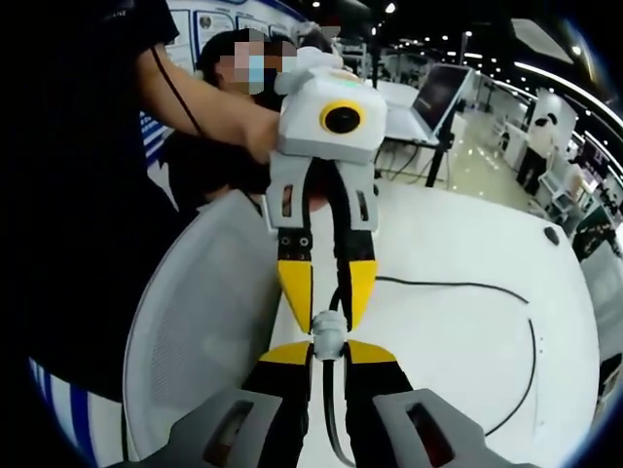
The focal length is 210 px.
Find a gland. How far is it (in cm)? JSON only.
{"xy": [330, 332], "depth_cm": 11.4}
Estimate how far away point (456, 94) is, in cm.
31.4
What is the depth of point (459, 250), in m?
0.401
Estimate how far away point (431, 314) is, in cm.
31.4
